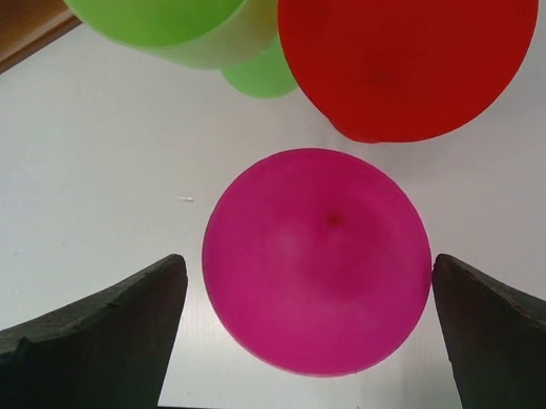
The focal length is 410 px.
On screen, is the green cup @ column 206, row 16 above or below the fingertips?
above
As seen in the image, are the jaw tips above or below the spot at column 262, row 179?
below
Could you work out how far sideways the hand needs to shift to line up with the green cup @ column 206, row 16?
left 0.055 meters
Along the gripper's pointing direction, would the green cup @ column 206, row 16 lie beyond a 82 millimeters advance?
yes
